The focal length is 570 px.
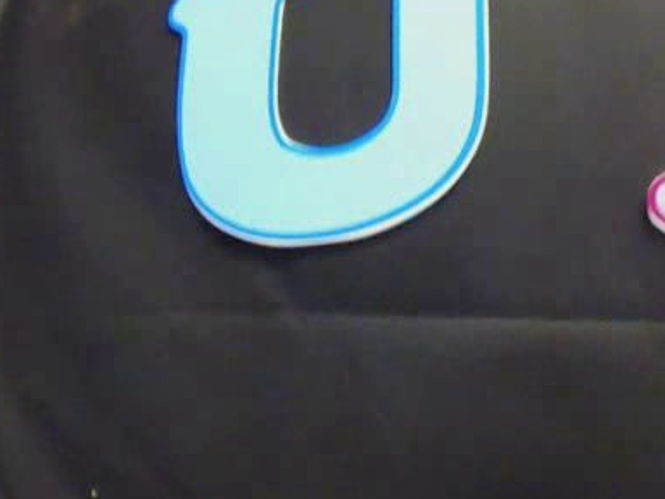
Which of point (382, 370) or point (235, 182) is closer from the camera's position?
point (382, 370)

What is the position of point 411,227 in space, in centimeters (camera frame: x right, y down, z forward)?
(5.8, -1.8, 41.8)

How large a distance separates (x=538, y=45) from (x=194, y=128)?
301mm

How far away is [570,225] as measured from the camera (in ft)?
1.199

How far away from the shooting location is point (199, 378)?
53.2 cm

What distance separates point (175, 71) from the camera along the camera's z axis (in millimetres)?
516

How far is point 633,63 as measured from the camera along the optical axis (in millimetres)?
337

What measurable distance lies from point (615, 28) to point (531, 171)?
0.447 ft

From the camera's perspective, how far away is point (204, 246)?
50.7cm

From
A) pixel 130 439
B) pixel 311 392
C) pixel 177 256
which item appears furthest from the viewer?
pixel 130 439

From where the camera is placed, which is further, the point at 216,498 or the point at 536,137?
the point at 216,498

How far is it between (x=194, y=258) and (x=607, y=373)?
0.372 m

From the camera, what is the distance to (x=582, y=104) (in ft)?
1.167

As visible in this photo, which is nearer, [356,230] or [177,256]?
[356,230]

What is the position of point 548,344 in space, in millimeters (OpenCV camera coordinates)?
(154, 78, 379)

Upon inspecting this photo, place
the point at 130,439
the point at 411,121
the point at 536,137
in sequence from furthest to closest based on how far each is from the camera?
the point at 130,439 > the point at 411,121 > the point at 536,137

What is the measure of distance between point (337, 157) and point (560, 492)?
352mm

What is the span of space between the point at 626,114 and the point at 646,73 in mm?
39

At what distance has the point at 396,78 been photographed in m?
0.414

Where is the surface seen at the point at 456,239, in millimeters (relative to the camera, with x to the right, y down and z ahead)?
(89, -8, 403)

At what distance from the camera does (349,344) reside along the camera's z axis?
1.480ft

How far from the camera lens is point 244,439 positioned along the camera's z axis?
0.519 metres

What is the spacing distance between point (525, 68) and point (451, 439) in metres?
0.330
